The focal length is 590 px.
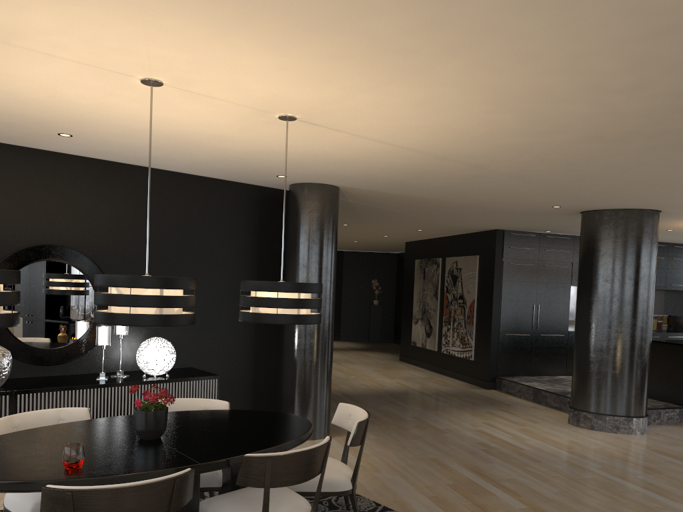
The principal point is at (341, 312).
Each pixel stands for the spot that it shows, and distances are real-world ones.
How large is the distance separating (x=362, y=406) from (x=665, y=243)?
22.9ft

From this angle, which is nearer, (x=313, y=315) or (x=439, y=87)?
(x=439, y=87)

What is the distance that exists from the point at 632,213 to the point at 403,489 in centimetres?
456

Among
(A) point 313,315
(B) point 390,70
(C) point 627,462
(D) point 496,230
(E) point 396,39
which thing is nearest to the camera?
(E) point 396,39

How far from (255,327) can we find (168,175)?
186cm

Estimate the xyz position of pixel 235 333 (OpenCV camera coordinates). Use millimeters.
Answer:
(-1149, 224, 6398)

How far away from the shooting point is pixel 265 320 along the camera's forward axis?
3587 millimetres

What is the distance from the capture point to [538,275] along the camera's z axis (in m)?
10.2

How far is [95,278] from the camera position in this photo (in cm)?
310

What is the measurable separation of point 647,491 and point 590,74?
380 centimetres

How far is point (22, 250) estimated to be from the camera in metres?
4.98

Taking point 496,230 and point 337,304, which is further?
point 337,304

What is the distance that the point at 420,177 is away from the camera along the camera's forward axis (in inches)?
223

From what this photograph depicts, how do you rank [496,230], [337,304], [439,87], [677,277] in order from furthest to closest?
[337,304]
[677,277]
[496,230]
[439,87]

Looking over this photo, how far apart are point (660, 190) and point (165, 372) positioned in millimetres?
5079

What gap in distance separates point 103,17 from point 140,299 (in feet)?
4.22

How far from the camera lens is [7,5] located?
236 cm

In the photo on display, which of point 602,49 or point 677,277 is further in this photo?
point 677,277

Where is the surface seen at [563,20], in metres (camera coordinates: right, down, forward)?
(0.87, -1.14, 2.30)

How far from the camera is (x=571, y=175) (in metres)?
5.27

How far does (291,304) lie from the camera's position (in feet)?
11.8

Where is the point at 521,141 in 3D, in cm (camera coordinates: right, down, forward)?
(127, -121, 416)

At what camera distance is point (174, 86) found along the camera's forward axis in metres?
3.27
